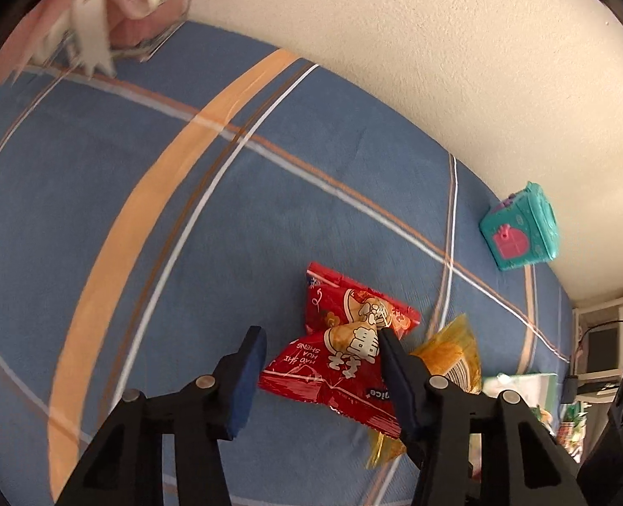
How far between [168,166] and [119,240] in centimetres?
5.6

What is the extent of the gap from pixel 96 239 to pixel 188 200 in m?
0.063

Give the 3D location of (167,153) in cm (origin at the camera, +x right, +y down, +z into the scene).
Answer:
(-9.5, -6.6, 14.2)

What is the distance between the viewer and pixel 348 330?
10.2cm

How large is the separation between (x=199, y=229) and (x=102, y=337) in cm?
8.6

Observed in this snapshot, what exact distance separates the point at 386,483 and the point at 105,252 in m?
0.255

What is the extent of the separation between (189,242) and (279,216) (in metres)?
0.058

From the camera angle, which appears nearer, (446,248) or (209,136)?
(209,136)

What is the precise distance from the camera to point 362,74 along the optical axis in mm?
258

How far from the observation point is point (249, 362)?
0.085 m

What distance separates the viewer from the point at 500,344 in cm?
21.7

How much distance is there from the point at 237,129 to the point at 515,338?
0.365 metres

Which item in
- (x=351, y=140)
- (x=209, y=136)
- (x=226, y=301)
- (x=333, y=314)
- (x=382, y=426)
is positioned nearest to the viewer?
(x=382, y=426)

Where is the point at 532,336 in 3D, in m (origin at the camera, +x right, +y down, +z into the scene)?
(0.312, 0.113, 0.251)

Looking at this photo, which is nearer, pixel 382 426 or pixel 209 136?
pixel 382 426

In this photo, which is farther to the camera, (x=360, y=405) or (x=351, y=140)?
(x=351, y=140)

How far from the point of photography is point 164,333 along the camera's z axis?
0.119 metres

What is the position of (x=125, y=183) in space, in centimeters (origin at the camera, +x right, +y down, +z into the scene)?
(-11.7, -4.5, 12.8)

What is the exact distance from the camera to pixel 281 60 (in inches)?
8.12

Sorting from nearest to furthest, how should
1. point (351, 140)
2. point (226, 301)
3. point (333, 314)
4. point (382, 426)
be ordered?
point (382, 426) → point (333, 314) → point (226, 301) → point (351, 140)

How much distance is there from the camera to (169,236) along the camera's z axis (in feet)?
0.434

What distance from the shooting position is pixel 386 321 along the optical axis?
0.105m

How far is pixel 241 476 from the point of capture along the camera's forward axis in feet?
0.356
